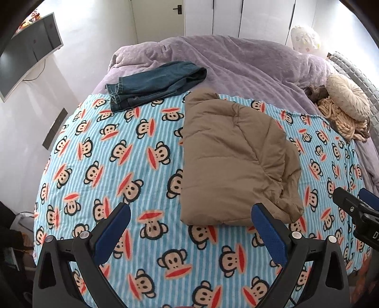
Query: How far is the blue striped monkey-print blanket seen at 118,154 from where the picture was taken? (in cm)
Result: About 41.2 cm.
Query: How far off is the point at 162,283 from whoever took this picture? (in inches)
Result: About 9.9 in.
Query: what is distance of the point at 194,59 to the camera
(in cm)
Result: Around 68.1 cm.
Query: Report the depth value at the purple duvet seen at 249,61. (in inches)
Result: The purple duvet seen at 249,61 sits about 28.7 in away.
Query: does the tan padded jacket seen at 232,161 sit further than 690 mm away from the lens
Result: No
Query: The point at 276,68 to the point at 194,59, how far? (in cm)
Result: approx 51.8 cm
